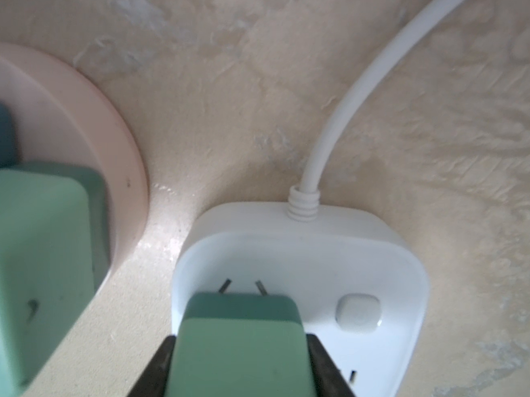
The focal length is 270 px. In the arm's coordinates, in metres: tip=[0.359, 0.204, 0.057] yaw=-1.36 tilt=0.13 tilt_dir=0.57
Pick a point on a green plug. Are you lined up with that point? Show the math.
Green plug: pixel (240, 380)
Going straight down, the gripper lands at: (240, 276)
Gap right in the picture ≈ 0.003 m
Gap up in the picture ≈ 0.014 m (as if seen from straight overhead; perspective puts the point's pixel below the landing spot)
Picture right, in the arm's axes = (cos(yaw), sin(yaw)) = (cos(-1.36), sin(-1.36)) = (0.209, -0.978)
Picture up, in the arm's axes = (-sin(yaw), cos(yaw)) = (0.978, 0.209)
Move = gap right · picture right + gap up · picture up = 0.003 · (0.209, -0.978) + 0.014 · (0.978, 0.209) = (0.014, 0.000) m
New position = tip + move = (0.359, 0.204) + (0.014, 0.000) = (0.373, 0.204) m
Distance to move = √(0.014² + 0.000²) = 0.014 m
Lined up (within 0.02 m)? 0.014 < 0.02, so yes
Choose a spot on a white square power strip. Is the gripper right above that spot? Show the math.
White square power strip: pixel (359, 263)
Going straight down, the gripper lands at: (240, 276)
Gap right in the picture ≈ 0.044 m
Gap up in the picture ≈ 0.026 m
Picture right, in the arm's axes = (cos(yaw), sin(yaw)) = (cos(-1.36), sin(-1.36)) = (0.209, -0.978)
Picture up, in the arm's axes = (-sin(yaw), cos(yaw)) = (0.978, 0.209)
Move = gap right · picture right + gap up · picture up = 0.044 · (0.209, -0.978) + 0.026 · (0.978, 0.209) = (0.035, -0.038) m
New position = tip + move = (0.359, 0.204) + (0.035, -0.038) = (0.394, 0.166) m
Distance to move = √(0.035² + (-0.038)²) = 0.052 m
Lined up (within 0.02 m)? 0.052 ≥ 0.02, so no
